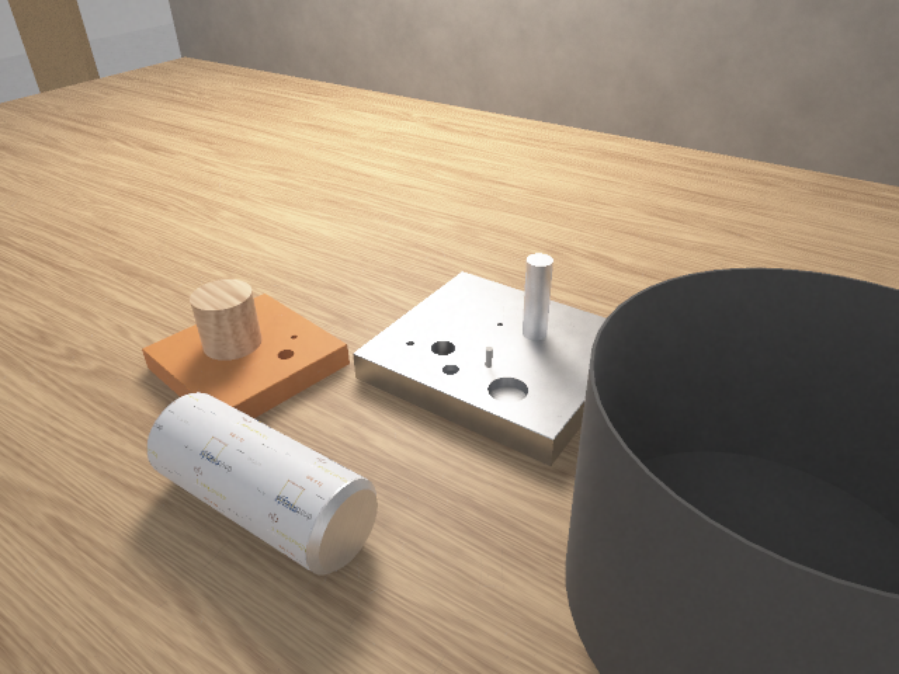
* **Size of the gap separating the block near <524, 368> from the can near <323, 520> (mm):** 95
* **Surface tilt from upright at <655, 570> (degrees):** 0
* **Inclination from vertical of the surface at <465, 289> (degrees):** 90
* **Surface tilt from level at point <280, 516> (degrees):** 54
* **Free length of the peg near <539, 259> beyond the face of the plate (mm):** 61
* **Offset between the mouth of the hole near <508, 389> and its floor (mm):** 8
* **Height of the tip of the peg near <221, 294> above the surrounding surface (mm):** 42
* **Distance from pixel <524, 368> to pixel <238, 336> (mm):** 201
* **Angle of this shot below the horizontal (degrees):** 35
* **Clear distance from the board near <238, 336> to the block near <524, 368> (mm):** 15
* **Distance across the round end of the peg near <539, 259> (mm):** 18
